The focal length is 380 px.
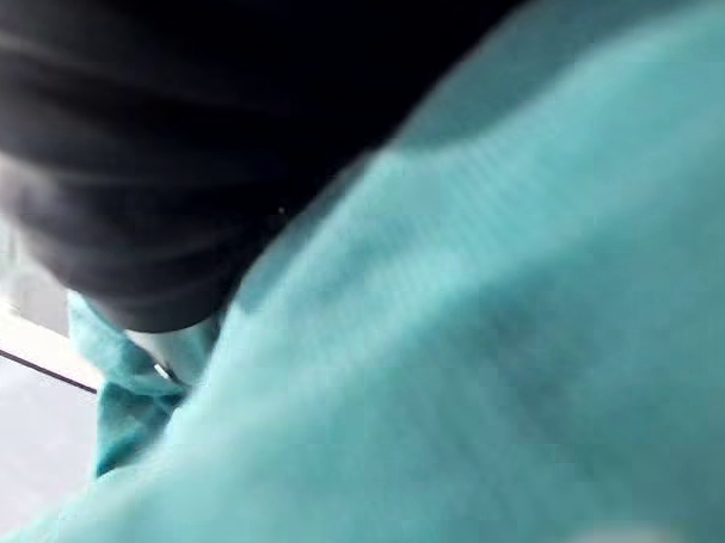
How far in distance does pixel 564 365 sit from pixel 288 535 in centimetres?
5.6

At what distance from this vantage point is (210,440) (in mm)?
78

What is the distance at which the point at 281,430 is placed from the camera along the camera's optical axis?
73mm

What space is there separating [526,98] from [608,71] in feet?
0.046

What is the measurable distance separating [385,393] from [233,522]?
0.037 metres

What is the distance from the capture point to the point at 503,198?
74 mm

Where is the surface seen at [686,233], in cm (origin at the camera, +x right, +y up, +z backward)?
(5.1, 0.6, -6.2)

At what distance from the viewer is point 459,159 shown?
0.262ft

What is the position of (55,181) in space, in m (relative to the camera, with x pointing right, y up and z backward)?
(-0.074, 0.021, -0.089)

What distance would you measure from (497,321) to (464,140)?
0.126ft

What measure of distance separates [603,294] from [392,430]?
0.043m

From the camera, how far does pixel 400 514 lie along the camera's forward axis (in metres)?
0.063

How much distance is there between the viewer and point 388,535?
62 millimetres

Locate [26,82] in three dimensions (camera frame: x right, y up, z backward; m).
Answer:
(-0.067, 0.038, -0.074)

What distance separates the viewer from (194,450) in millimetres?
79

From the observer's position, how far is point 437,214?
0.259 feet

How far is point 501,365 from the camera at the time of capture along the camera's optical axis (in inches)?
2.63
